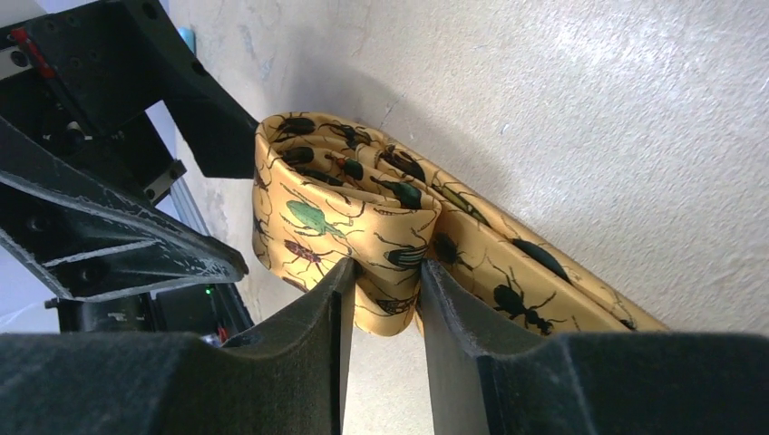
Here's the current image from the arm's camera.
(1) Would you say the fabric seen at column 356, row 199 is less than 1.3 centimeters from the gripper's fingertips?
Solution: No
